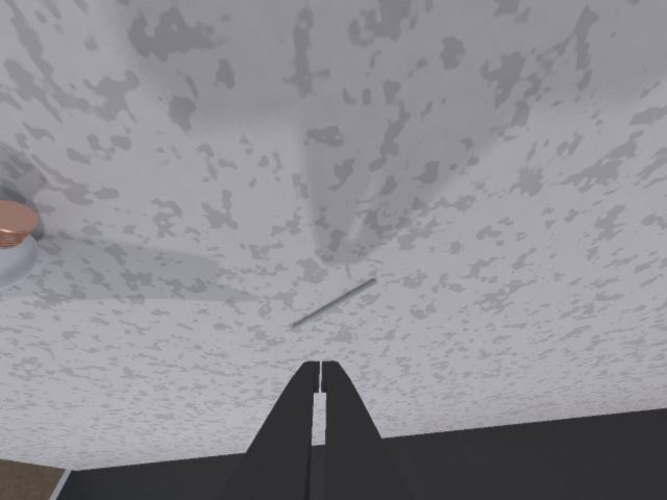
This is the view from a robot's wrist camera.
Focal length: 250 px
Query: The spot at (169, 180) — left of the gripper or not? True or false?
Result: True
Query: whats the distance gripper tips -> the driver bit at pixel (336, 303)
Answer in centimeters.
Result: 4.1 centimetres
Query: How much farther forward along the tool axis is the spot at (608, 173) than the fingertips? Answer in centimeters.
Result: 2.1 centimetres
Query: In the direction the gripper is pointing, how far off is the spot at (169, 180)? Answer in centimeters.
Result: 1.3 centimetres
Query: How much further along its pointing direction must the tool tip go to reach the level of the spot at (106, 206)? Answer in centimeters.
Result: 1.5 centimetres
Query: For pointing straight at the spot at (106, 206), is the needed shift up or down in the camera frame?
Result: Up
